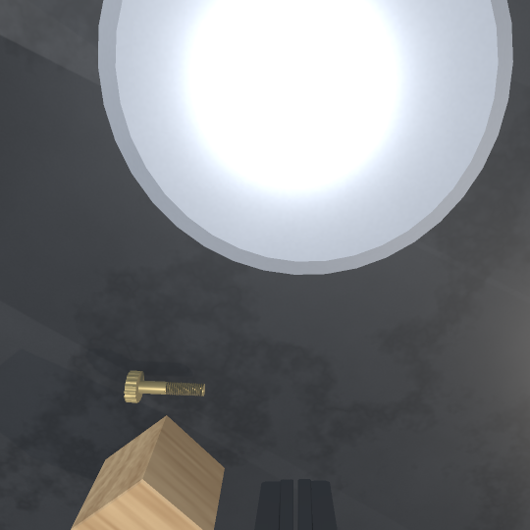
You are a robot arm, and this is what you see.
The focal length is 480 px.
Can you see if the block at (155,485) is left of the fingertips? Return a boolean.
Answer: true
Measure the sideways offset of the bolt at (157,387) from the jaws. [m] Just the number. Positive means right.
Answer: -0.064
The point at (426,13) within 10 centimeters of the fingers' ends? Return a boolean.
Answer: true
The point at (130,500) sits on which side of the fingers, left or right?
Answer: left
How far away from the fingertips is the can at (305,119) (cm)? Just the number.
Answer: 6.7
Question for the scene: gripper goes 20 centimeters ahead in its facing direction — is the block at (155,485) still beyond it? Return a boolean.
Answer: false
